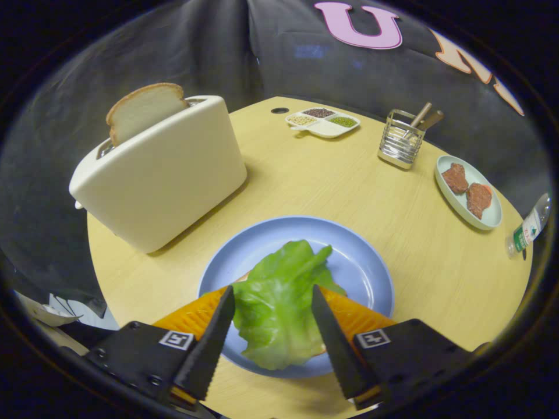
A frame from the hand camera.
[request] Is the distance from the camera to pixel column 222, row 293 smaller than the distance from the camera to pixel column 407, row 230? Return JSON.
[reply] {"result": true}
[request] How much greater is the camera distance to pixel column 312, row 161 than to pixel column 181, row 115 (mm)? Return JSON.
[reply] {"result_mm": 192}
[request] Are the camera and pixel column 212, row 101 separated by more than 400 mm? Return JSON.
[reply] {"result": false}
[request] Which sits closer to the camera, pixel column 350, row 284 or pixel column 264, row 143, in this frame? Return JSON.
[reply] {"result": "pixel column 350, row 284"}
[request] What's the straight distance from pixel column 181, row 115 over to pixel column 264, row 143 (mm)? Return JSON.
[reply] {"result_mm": 261}
